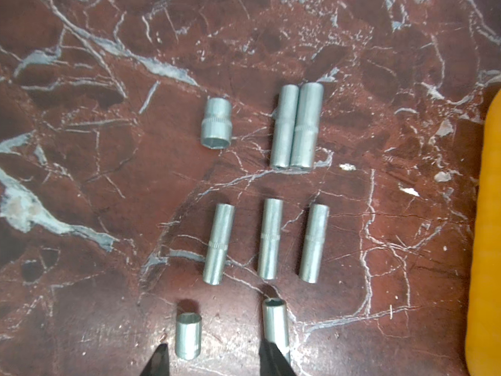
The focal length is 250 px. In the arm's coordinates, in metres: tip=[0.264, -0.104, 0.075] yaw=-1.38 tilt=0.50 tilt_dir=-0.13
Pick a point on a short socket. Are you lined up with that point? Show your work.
Short socket: at (188, 335)
Where the gripper would land: (199, 296)
Gap right in the image: about -0.008 m
Gap up in the image: about -0.016 m
Image right, in the arm's axes = (cos(yaw), sin(yaw)) = (cos(-1.38), sin(-1.38)) = (0.190, -0.982)
Image up, in the arm's axes = (-sin(yaw), cos(yaw)) = (0.982, 0.190)
Move = gap right * image right + gap up * image up = -0.008 * (0.190, -0.982) + (-0.016) * (0.982, 0.190) = (-0.017, 0.005) m
New position = tip + move = (0.264, -0.104) + (-0.017, 0.005) = (0.247, -0.099) m
Distance to move = sqrt((-0.017)^2 + 0.005^2) = 0.018 m
Lined up (within 0.02 m)? 0.018 < 0.02, so yes
